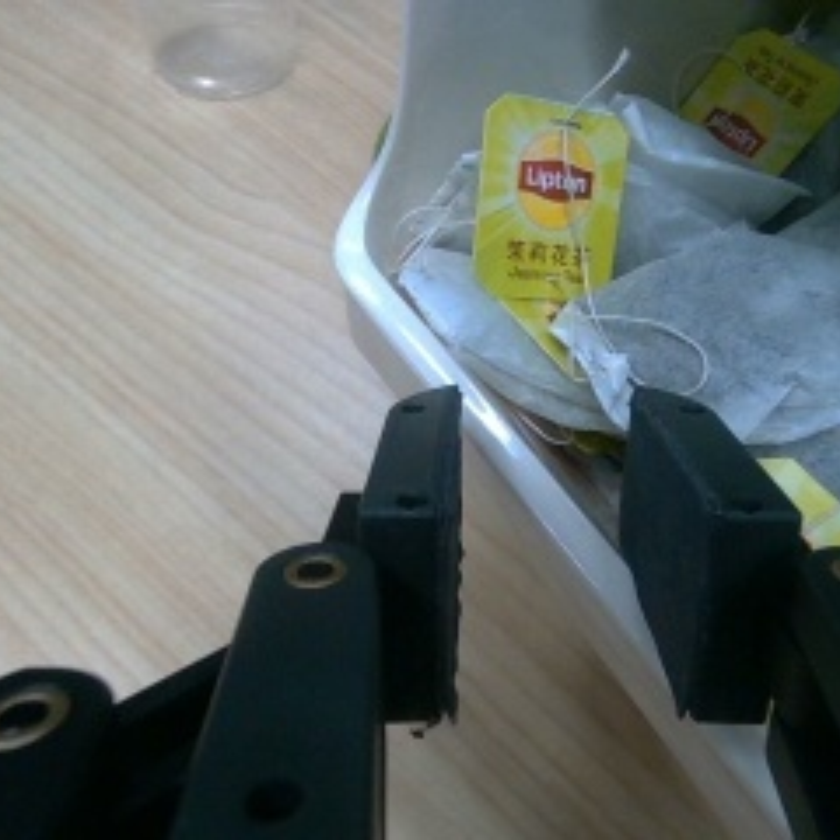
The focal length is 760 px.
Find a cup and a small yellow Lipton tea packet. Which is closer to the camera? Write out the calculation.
Cup: pixel (225, 43), depth ~ 27.0 cm
Small yellow Lipton tea packet: pixel (533, 183), depth ~ 15.0 cm
Comparison: 15.0 < 27.0
Answer: small yellow Lipton tea packet
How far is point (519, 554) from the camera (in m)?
0.168
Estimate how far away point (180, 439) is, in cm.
18.0
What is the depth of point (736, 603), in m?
0.073
